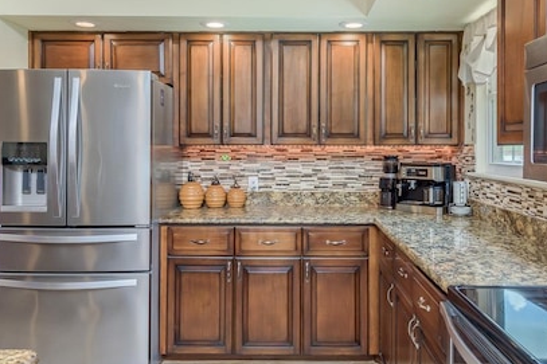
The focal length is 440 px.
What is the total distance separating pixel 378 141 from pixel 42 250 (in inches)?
86.7

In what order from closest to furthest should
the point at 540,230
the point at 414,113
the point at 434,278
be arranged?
the point at 434,278, the point at 540,230, the point at 414,113

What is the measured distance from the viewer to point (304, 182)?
133 inches

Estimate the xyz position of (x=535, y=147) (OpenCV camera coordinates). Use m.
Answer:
(0.84, -0.11, 1.36)

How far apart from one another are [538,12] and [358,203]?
2037mm

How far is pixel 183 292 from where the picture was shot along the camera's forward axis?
2793 mm

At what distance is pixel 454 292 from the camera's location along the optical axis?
1327mm

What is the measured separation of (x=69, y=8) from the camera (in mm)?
2725

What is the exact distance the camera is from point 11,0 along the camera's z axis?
2720 mm

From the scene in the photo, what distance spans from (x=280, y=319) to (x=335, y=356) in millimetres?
414

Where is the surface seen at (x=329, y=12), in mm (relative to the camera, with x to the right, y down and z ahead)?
(358, -1071, 2673)

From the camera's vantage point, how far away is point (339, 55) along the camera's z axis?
3.01 metres

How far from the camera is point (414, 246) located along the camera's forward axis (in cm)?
189

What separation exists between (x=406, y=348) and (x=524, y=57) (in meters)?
1.33

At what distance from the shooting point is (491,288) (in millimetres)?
1344

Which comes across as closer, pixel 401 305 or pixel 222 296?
pixel 401 305

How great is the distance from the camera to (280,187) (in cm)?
338

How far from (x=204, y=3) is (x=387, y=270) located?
6.37ft

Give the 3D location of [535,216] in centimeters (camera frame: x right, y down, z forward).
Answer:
(124, 16, 203)

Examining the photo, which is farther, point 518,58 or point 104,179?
point 104,179

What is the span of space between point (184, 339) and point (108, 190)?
104cm

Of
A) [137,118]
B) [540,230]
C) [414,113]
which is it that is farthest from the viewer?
[414,113]

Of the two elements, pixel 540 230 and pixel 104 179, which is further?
pixel 104 179
